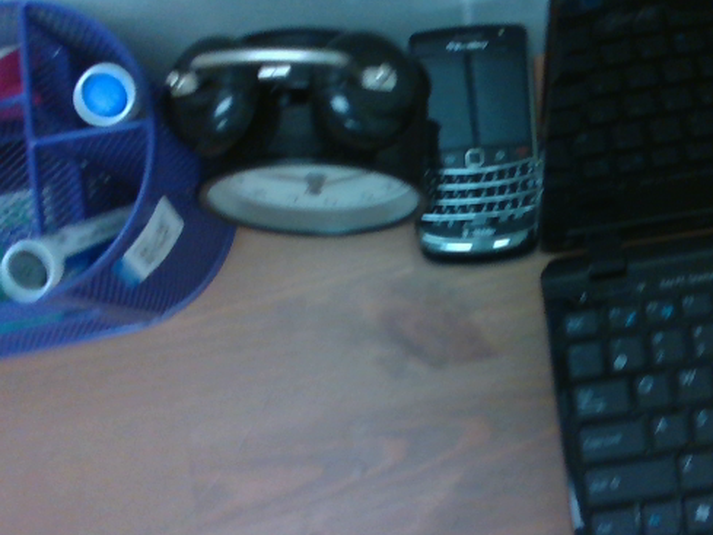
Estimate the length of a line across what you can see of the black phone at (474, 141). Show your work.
Real span ≈ 11.0 cm
Opposite edges: (469, 27), (481, 257)
Apparent span = sqrt((481 - 469)^2 + (257 - 27)^2) = 230 px
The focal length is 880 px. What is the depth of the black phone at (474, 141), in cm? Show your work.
Depth = focal length * real span / apparent span = 880 * 11.0 / 230 = 42.1 cm
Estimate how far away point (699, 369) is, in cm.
37.7
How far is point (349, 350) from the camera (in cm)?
41.4
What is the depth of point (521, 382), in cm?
41.3
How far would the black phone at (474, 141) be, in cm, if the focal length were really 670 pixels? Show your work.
Depth = focal length * real span / apparent span = 670 * 11.0 / 230 = 32.0 cm
